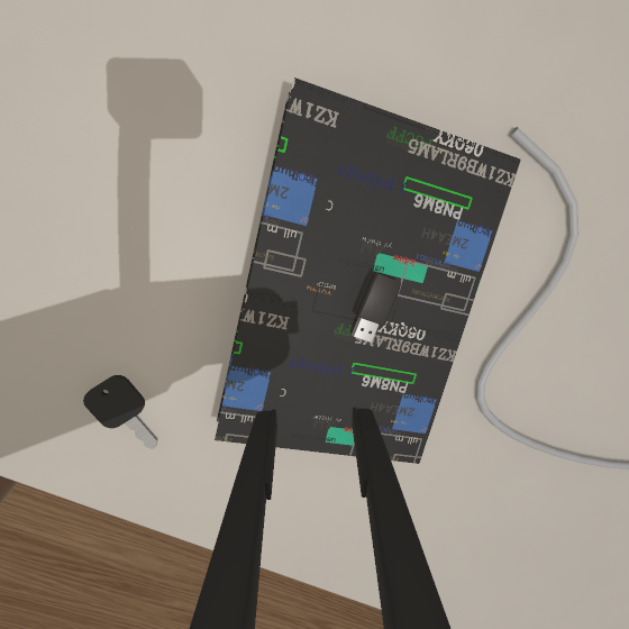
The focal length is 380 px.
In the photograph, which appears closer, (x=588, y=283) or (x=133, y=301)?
(x=133, y=301)

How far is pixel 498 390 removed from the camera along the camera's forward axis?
28.4cm

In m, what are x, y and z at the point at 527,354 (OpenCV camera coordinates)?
(0.158, 0.030, 0.282)

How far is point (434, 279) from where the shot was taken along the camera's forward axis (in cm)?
22.8

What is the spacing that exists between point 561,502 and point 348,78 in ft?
1.21

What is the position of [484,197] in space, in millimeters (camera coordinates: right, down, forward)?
(99, -69, 222)

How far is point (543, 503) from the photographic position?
32.1 centimetres

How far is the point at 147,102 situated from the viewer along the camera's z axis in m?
0.20

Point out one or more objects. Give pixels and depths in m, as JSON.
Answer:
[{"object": "plug", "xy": [374, 306], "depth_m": 0.215}, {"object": "key", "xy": [119, 407], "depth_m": 0.228}, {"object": "book", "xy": [324, 258], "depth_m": 0.212}]

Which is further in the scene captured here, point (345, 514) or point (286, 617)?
point (286, 617)

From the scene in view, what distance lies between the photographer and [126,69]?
192 millimetres

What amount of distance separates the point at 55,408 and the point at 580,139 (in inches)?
14.61

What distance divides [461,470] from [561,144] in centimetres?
24.2

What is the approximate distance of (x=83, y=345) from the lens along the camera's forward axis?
219 millimetres

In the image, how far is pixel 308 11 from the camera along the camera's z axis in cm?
20.2

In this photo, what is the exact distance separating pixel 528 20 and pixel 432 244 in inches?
5.74

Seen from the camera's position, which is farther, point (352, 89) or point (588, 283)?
point (588, 283)

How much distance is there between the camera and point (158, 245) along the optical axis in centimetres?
21.5
